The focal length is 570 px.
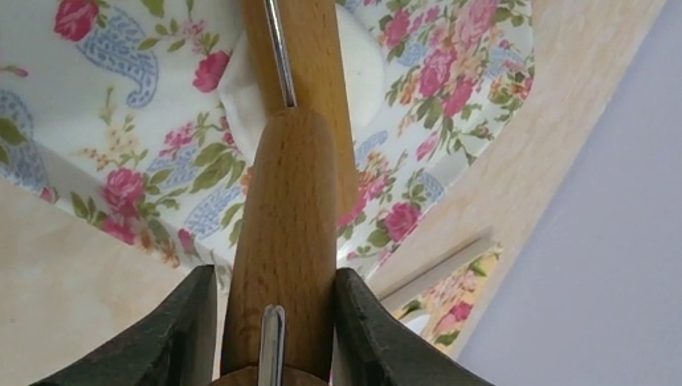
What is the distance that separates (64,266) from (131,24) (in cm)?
9.4

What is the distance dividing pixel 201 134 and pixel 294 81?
0.159 ft

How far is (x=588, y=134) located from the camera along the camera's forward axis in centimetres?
58.9

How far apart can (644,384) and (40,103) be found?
651 millimetres

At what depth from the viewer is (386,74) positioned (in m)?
0.272

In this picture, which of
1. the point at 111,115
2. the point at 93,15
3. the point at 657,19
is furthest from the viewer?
the point at 657,19

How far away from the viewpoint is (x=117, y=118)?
0.587 ft

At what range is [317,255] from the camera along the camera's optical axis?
13.3 centimetres

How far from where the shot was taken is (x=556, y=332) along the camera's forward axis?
67.7cm

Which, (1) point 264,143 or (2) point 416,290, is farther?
(2) point 416,290

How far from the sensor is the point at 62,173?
0.169 meters

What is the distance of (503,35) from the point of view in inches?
12.78

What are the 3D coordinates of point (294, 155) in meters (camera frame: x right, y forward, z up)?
(-0.013, 0.156, 0.010)

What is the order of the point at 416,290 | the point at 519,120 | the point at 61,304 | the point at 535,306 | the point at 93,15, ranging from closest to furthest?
the point at 93,15
the point at 61,304
the point at 519,120
the point at 416,290
the point at 535,306

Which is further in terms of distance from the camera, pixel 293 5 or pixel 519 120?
pixel 519 120

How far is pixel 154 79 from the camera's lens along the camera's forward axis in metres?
0.181

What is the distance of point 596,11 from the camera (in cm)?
42.5

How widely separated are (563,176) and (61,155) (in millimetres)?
549

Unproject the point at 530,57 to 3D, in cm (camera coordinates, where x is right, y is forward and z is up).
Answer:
(10.8, 34.2, 7.8)

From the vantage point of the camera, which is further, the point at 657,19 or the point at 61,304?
the point at 657,19

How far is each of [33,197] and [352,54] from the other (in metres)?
0.136

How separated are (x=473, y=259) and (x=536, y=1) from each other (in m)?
0.238

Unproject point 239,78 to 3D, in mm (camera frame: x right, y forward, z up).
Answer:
(-37, 206, 41)
